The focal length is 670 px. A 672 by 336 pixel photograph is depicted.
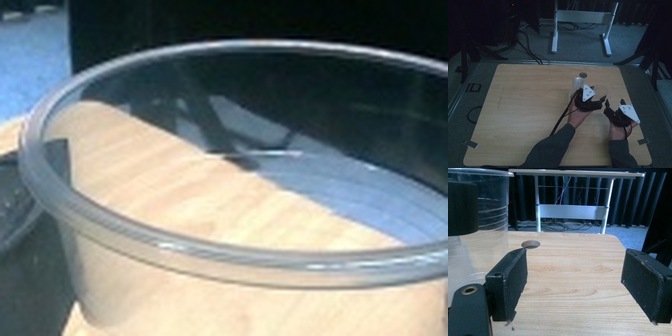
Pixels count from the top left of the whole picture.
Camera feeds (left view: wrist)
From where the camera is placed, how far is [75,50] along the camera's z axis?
1.426m

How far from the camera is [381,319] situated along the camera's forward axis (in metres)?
0.067

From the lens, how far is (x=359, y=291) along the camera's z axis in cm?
6.5

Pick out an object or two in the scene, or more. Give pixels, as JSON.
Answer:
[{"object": "clear plastic cup", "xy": [291, 309]}]

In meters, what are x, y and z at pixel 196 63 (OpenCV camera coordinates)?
(-0.005, -0.019, 0.122)

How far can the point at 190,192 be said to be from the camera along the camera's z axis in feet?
0.419

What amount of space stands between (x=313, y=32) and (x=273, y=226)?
125.0 centimetres

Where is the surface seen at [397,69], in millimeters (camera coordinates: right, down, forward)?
(30, -17, 117)

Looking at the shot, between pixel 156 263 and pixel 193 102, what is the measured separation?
64mm

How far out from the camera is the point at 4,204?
83 millimetres

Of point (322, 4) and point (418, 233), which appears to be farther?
point (322, 4)

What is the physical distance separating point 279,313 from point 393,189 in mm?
67

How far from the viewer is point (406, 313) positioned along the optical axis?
2.67 inches

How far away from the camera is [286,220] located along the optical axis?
0.446 ft

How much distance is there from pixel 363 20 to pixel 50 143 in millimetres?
1212

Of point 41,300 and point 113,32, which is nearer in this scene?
point 41,300

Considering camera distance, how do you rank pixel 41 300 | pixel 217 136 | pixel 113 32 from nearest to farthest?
pixel 41 300, pixel 217 136, pixel 113 32

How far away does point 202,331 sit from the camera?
7.0 centimetres
